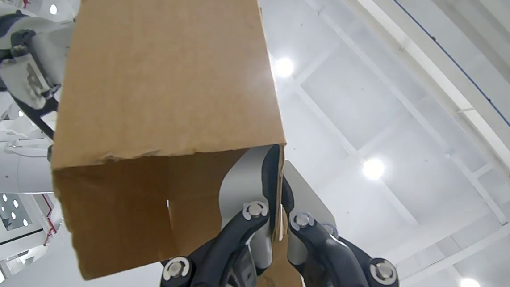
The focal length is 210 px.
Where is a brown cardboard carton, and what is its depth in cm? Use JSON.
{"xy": [167, 94], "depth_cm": 10.4}
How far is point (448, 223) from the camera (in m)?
4.369
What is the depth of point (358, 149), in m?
4.770
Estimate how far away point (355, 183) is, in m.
4.930
